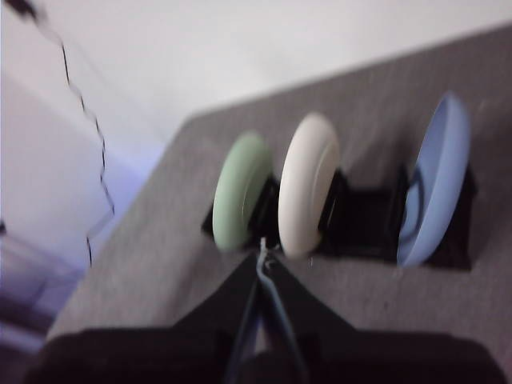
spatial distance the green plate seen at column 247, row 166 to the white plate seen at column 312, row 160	0.125 m
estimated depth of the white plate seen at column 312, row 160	0.425 m
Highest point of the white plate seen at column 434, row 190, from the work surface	0.184 m
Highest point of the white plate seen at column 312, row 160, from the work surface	0.193 m
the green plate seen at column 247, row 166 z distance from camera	0.520 m
